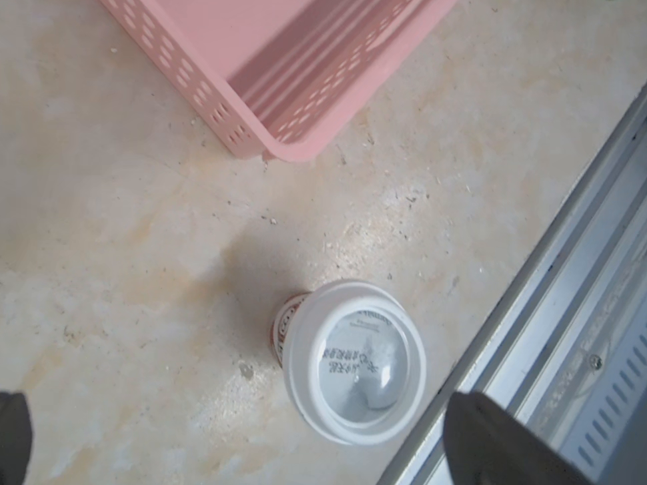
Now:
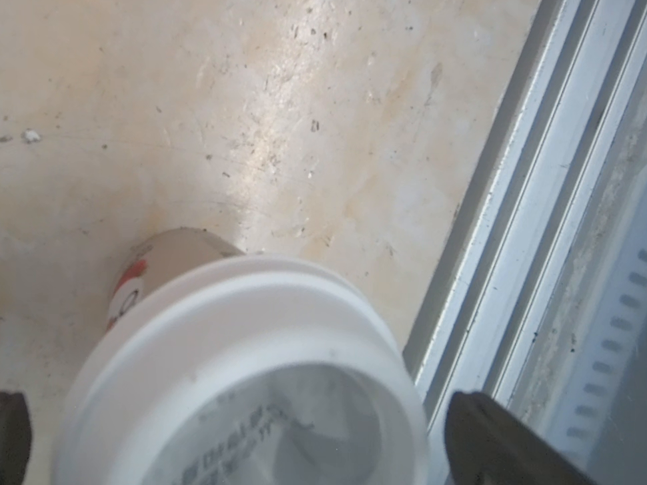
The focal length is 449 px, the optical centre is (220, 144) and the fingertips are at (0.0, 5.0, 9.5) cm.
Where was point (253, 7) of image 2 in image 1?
[377, 210]
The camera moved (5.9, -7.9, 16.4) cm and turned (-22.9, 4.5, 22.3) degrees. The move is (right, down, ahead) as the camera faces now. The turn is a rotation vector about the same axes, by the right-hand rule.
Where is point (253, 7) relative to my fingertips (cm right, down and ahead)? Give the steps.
Same point in image 1: (377, 210)
Lens distortion: small
With the camera's turn undone = (377, 210) rotated by (22.9, -4.5, -22.3) degrees = (323, -28)
Disparity in x = 323 - 253 = 70 px
Pixels from centre = 323 - 220 = 103 px
Depth = (focal length * move right - pixels from centre * move ahead) / disparity = (449 * 5.9 - 103 * 16.4) / 70 = (2649.1 - 1689.2) / 70 = 959.9 / 70 = 13.7 cm
Right of the camera: about 1.0 cm
Down from the camera: about -3.9 cm
Offset = (right, down, depth) - fingertips = (1.0, -3.9, 13.7) - (0.0, 5.0, 9.5) = (1.0, -8.9, 4.2) cm
Between the fingers? no
